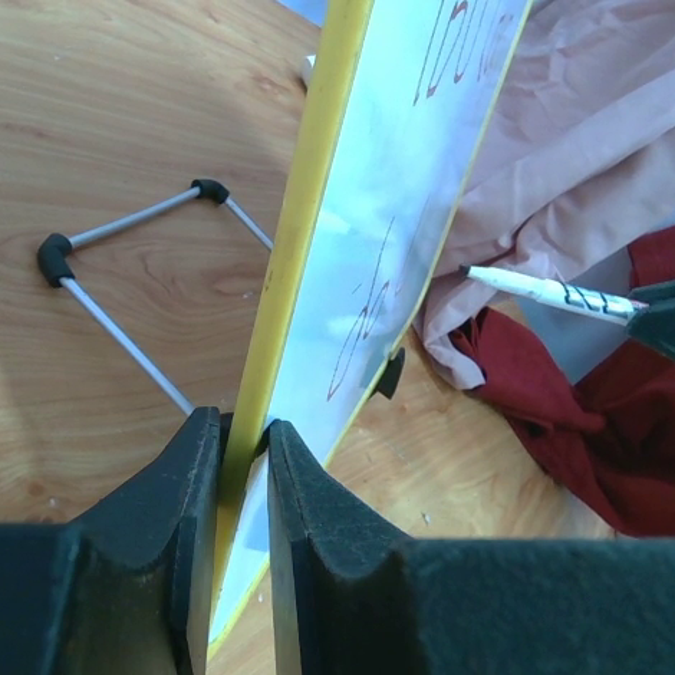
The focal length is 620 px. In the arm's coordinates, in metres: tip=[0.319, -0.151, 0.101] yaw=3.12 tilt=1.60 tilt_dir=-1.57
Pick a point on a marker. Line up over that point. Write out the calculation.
Marker: pixel (609, 308)
Going straight down, the gripper lands at: (243, 428)
Gap right in the picture ≈ 0.138 m
Gap up in the picture ≈ 0.091 m
Picture right, in the arm's axes = (cos(yaw), sin(yaw)) = (cos(3.12), sin(3.12)) = (-1.000, 0.022)
Picture up, in the arm's axes = (-sin(yaw), cos(yaw)) = (-0.022, -1.000)
Move = gap right × picture right + gap up × picture up = 0.138 × (-1.000, 0.022) + 0.091 × (-0.022, -1.000) = (-0.140, -0.088) m
Goal = tip + move = (0.319, -0.151) + (-0.140, -0.088) = (0.179, -0.239) m
Length of the move = √((-0.140)² + (-0.088)²) = 0.165 m
Lined up before moving (within 0.02 m)? 0.165 ≥ 0.02, so no
